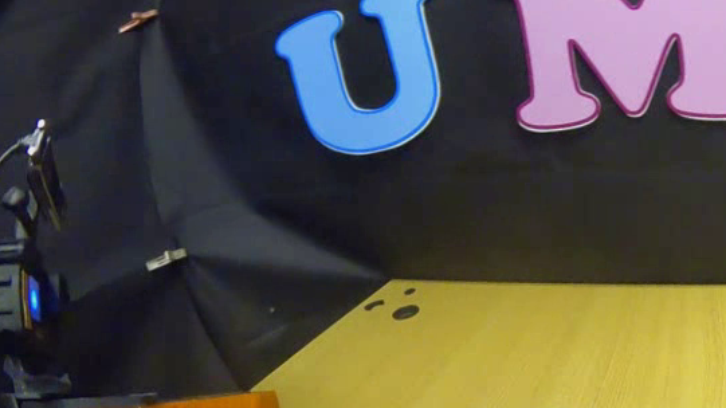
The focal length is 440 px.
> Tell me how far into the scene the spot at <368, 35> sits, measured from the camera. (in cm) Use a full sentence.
Along the camera's viewing axis, the spot at <368, 35> is 64.4 centimetres out.
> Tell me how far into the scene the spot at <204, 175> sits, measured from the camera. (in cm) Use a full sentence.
Along the camera's viewing axis, the spot at <204, 175> is 89.7 centimetres out.
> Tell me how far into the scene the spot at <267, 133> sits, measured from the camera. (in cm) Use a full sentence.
Along the camera's viewing axis, the spot at <267, 133> is 84.9 centimetres out.
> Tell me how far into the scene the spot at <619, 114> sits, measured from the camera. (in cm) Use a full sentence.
Along the camera's viewing axis, the spot at <619, 114> is 48.3 centimetres out.
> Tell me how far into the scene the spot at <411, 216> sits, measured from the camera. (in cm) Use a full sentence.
Along the camera's viewing axis, the spot at <411, 216> is 75.4 centimetres out.
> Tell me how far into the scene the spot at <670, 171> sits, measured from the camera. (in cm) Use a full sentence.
Along the camera's viewing axis, the spot at <670, 171> is 46.8 centimetres out.
